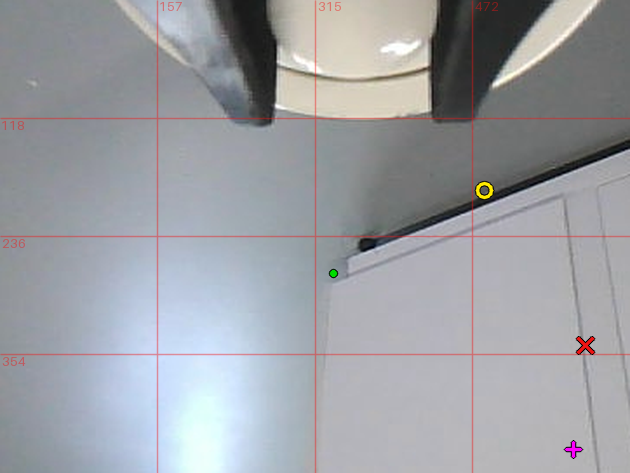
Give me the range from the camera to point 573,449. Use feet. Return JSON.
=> {"answer_ft": 4}
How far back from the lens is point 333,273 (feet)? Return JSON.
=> {"answer_ft": 6}
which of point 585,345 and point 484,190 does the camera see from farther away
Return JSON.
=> {"answer": "point 484,190"}
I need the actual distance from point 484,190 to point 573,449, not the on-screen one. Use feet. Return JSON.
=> {"answer_ft": 2}
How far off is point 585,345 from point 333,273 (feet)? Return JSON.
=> {"answer_ft": 2}
